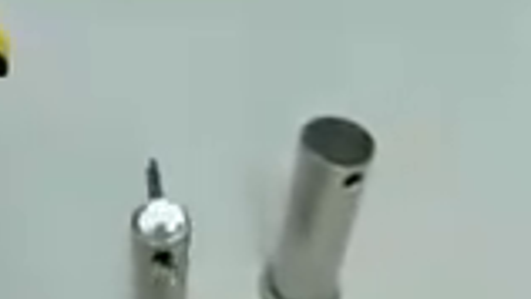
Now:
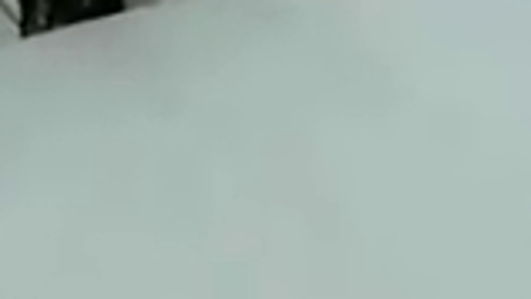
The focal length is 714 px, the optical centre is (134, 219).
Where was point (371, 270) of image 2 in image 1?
[488, 92]
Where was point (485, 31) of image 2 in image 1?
out of view
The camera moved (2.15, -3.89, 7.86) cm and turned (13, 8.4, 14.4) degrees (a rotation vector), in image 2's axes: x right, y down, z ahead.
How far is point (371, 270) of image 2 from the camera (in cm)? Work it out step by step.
Same point in image 1: (488, 92)
Lens distortion: too large to triangulate
Depth by eye ~ 24.1 cm
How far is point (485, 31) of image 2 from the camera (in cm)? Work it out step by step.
Same point in image 1: out of view, so can't triangulate
Depth by eye ~ 40.6 cm
